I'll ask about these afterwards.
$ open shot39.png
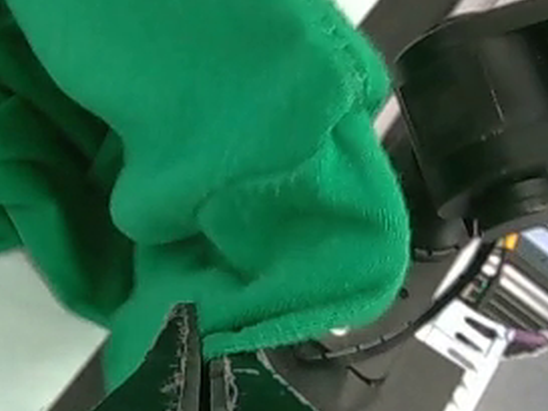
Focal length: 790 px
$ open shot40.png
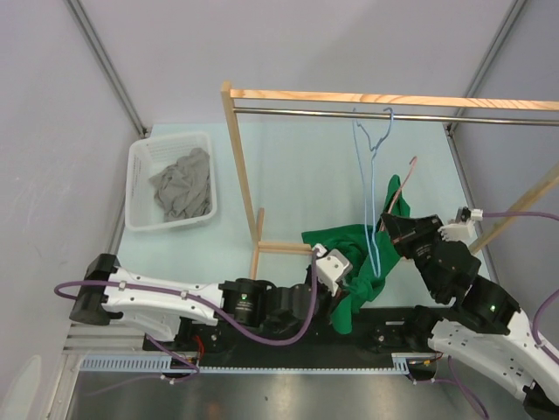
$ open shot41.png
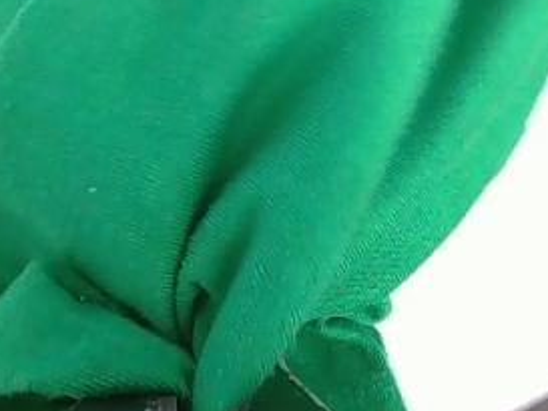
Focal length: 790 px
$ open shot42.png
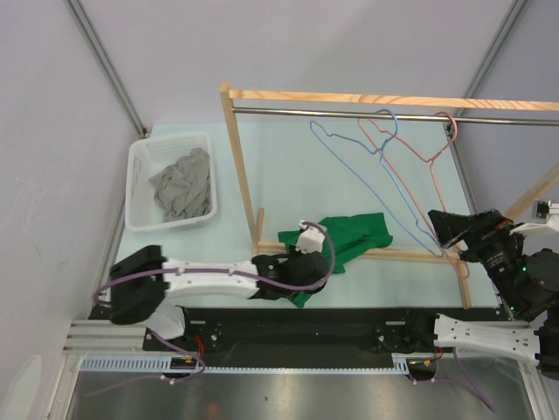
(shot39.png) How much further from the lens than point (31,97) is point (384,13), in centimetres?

16.9 centimeters.

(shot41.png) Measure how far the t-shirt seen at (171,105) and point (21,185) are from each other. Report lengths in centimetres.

2.7 centimeters.

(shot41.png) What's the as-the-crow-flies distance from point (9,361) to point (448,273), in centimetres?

18.4 centimeters.

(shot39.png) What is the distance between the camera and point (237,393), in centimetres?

9.9 centimeters.

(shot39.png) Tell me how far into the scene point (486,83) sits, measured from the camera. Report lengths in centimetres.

31.4 centimeters.

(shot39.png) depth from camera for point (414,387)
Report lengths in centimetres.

40.0 centimeters.

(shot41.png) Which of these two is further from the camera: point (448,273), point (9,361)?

Point (448,273).

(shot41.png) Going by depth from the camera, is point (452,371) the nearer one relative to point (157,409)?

No.

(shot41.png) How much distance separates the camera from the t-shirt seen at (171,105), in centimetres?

11.2 centimeters.

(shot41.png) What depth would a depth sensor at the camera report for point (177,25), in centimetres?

11.7 centimeters.

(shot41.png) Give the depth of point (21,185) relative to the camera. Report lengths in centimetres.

11.8 centimeters.

